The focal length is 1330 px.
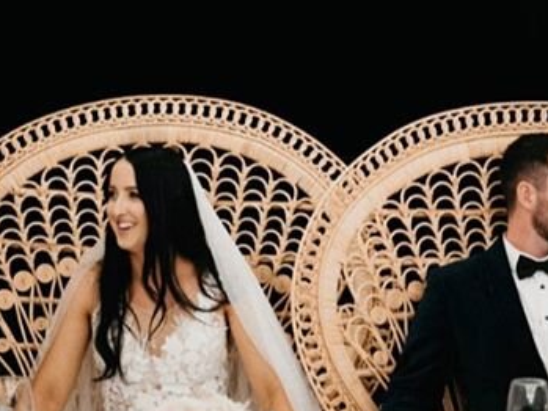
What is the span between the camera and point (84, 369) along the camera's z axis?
3429 mm

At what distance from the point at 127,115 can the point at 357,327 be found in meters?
0.81

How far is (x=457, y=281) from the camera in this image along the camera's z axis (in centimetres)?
330

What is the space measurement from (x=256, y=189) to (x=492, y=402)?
0.90 metres

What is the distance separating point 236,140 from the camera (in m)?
3.45

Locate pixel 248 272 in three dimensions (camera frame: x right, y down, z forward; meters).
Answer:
(-0.06, 0.17, 3.37)

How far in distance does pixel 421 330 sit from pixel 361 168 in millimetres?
449

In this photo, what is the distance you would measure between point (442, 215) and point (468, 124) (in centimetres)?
25

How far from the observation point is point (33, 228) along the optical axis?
11.9 feet

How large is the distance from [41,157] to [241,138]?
0.51m

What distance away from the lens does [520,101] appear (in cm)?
358

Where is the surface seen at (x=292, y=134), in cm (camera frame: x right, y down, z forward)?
(5, -19, 347)

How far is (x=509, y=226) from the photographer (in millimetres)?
3359

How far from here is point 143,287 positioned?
3.39 m

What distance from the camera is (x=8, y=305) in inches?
135

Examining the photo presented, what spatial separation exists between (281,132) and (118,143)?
42cm

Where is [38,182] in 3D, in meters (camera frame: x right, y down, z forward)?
(-0.61, -0.06, 3.51)

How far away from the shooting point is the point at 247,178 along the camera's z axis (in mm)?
3529
